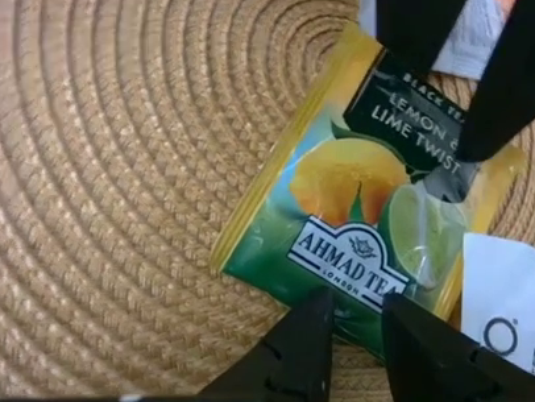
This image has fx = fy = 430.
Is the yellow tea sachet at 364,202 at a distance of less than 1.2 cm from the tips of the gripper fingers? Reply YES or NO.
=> NO.
